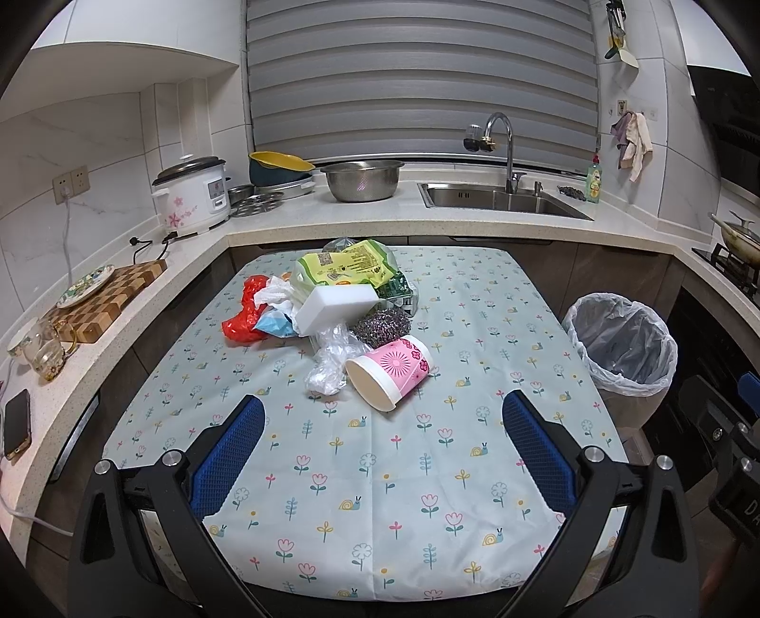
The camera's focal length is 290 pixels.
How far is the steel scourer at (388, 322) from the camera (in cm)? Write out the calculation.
Physical span ≈ 7.6 cm
Endpoints: (362, 342), (404, 310)
Apparent span = √((404 - 362)² + (342 - 310)²) = 53 px
Depth = focal length · physical span / apparent span = 290 · 7.6 / 53 = 41.6 cm
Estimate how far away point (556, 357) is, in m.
0.36
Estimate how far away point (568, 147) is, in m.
1.03
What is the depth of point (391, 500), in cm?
22.7
